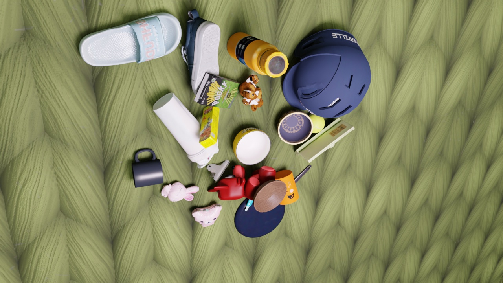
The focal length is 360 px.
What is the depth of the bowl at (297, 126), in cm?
115.8
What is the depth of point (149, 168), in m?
0.991
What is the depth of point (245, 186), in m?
1.073
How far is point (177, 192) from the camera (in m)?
1.091
